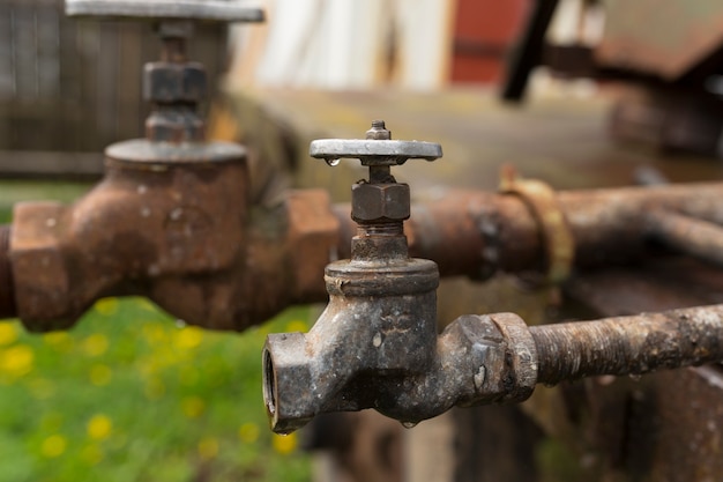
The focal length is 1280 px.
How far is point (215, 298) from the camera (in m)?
0.60
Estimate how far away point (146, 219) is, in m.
0.58
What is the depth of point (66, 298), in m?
0.57
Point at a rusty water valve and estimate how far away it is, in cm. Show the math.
Position in the image: (360, 296)
Edge pixels: (300, 425), (409, 141)
Apparent size = √((409 - 300)² + (425 - 141)²) = 304 px
True size ≈ 10.9 cm
Depth = focal length · true size / apparent size = 1280 · 10.9 / 304 = 45.9 cm
